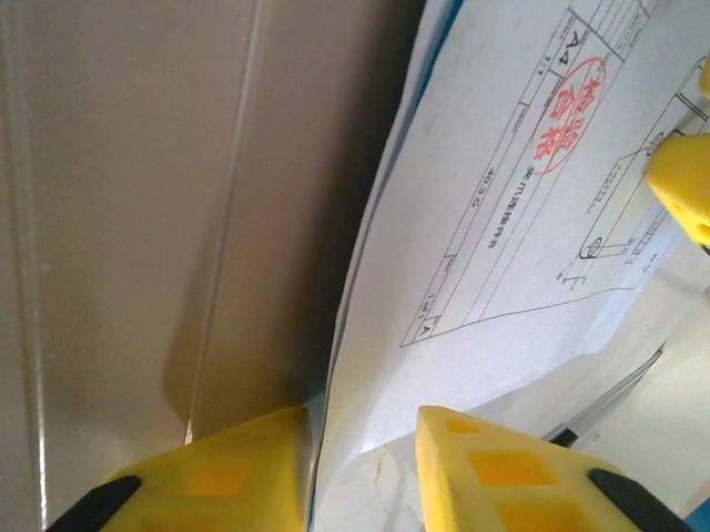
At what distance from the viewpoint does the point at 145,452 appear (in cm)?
7.4

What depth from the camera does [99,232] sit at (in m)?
0.049

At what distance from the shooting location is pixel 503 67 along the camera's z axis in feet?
0.238

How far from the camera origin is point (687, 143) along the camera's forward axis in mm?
135

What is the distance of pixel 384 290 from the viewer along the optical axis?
0.284 feet

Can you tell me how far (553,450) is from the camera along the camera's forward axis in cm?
7.0

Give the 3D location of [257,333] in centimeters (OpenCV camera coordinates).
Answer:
(-1.7, 1.2, 7.5)

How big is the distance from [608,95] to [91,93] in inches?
4.10

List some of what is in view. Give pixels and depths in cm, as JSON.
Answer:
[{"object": "thin tan card folder", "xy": [134, 221], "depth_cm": 5.1}]

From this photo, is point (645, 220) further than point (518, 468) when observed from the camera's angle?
Yes

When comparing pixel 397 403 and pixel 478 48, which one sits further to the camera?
pixel 397 403

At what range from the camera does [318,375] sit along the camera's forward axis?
0.312 ft

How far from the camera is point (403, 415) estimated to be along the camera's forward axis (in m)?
0.130

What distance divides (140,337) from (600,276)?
0.566 feet

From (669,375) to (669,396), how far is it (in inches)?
1.08

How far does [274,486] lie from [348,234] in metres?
0.041

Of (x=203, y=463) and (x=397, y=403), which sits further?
(x=397, y=403)

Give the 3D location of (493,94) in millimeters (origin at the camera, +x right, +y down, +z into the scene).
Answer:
(24, -29, 75)
